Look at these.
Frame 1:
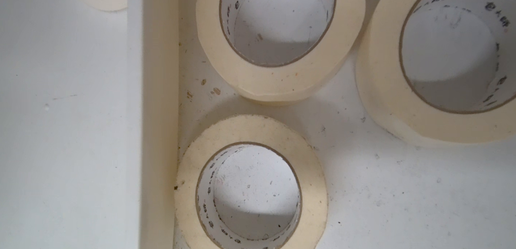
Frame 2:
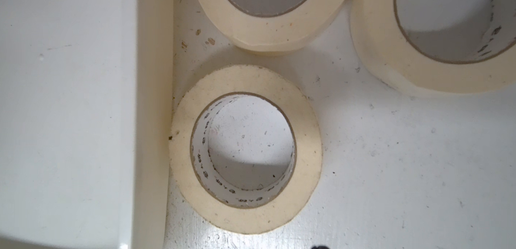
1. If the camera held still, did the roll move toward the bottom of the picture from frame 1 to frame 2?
no
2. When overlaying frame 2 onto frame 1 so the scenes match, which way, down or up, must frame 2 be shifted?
down
